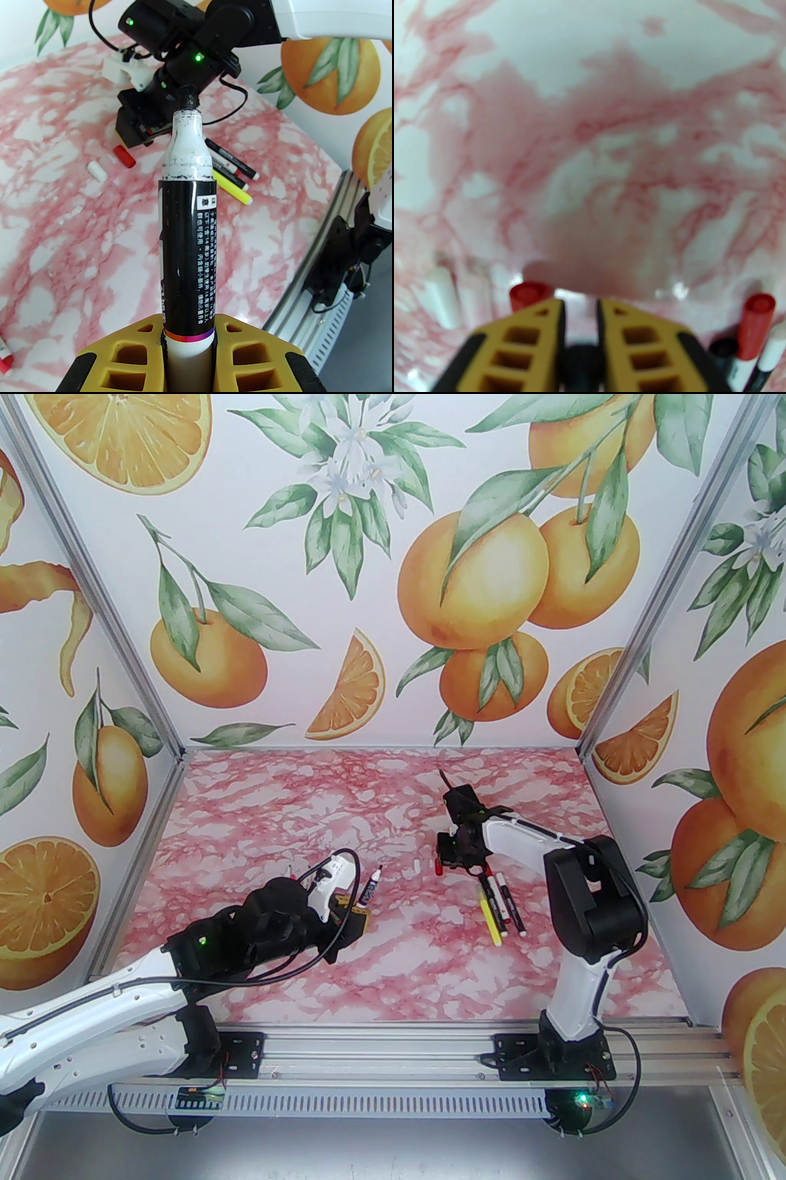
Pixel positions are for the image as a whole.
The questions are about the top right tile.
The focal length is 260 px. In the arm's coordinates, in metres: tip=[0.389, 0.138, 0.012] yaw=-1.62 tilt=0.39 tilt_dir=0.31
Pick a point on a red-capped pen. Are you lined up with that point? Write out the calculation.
Red-capped pen: at (756, 326)
Spot straight below the gripper: (587, 312)
Gap right in the picture ≈ 0.078 m
Gap up in the picture ≈ -0.015 m
Picture right, in the arm's axes = (cos(yaw), sin(yaw)) = (cos(-1.62), sin(-1.62)) = (-0.049, -0.999)
Picture up, in the arm's axes = (-sin(yaw), cos(yaw)) = (0.999, -0.049)
Move = gap right × picture right + gap up × picture up = 0.078 × (-0.049, -0.999) + (-0.015) × (0.999, -0.049) = (-0.019, -0.077) m
Goal = tip + move = (0.389, 0.138) + (-0.019, -0.077) = (0.370, 0.061) m
Length of the move = √((-0.019)² + (-0.077)²) = 0.079 m
Lined up (within 0.02 m)? 0.079 ≥ 0.02, so no
